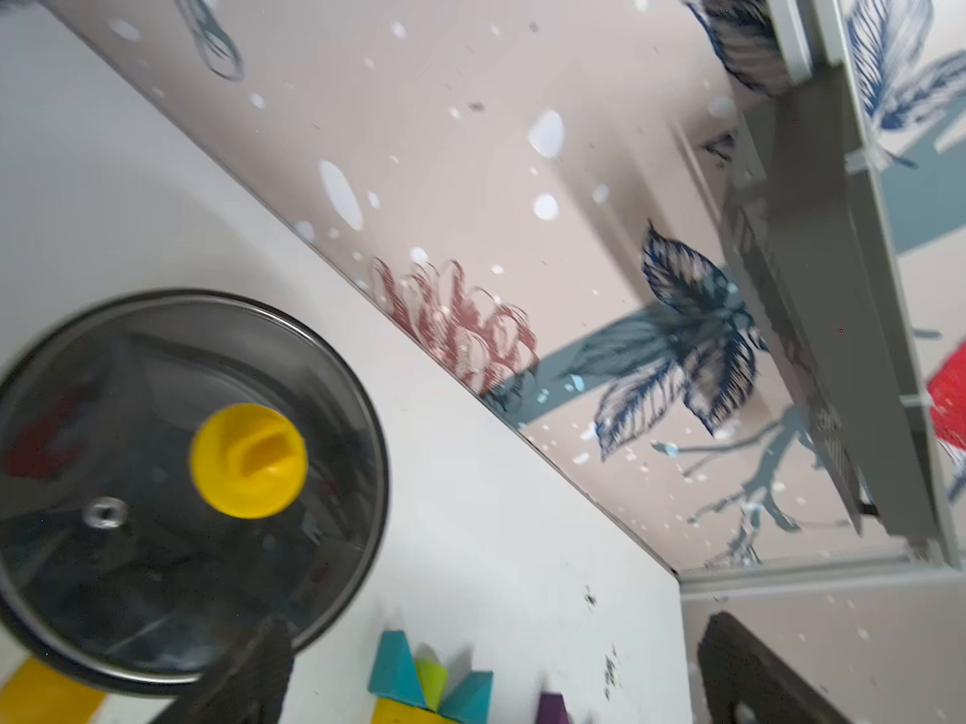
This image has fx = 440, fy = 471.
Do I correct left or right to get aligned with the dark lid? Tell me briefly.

The dark lid? left.

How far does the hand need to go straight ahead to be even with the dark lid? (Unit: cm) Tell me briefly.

Something like 5.3 centimetres.

